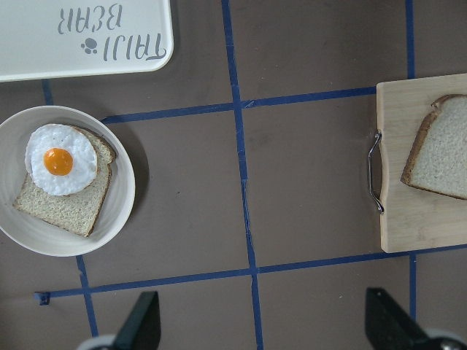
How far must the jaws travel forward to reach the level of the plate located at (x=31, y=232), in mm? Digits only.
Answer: 293
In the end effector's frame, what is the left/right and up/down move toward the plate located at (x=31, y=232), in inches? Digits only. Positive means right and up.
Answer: -11, -2
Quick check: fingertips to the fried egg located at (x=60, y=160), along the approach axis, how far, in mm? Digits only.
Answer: 273
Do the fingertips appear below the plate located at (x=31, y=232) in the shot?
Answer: yes
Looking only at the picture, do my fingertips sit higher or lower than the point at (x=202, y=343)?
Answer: higher
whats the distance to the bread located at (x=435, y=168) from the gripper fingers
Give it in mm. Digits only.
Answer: 392
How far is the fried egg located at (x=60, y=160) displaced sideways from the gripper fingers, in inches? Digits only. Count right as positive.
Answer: -9
